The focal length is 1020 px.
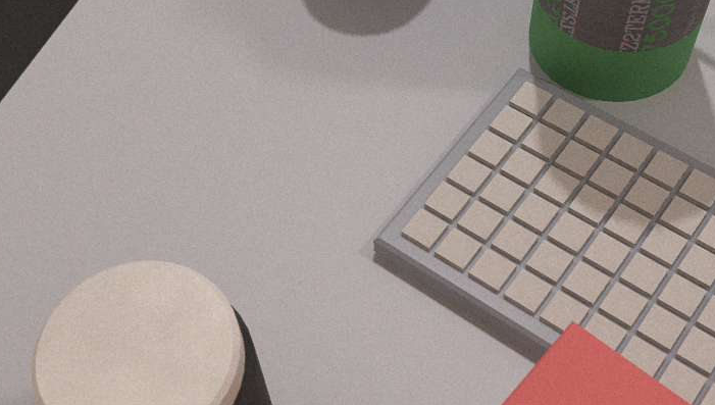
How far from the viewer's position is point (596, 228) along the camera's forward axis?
0.484 metres

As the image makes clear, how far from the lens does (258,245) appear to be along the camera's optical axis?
503 millimetres

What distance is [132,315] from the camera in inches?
13.47

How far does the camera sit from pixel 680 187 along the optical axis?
494mm

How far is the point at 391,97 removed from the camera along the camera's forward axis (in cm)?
54.9

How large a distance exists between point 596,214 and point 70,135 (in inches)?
10.85

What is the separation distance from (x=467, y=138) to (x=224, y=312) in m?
0.212

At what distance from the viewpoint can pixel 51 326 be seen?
341 mm

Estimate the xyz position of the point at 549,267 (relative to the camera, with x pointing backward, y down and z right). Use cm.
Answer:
(-47.0, 3.0, 8.8)

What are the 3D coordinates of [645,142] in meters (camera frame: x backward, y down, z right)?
(-0.509, -0.030, 0.143)

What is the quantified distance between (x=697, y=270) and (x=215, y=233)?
229mm

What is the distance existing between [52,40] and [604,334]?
346 mm

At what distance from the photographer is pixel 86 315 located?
34.3 cm

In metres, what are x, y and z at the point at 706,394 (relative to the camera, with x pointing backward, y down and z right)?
(-0.437, 0.082, 0.149)

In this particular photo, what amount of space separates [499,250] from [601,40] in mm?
119

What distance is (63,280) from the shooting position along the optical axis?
497 millimetres

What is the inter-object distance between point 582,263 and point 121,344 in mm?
226

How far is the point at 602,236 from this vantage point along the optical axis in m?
0.478
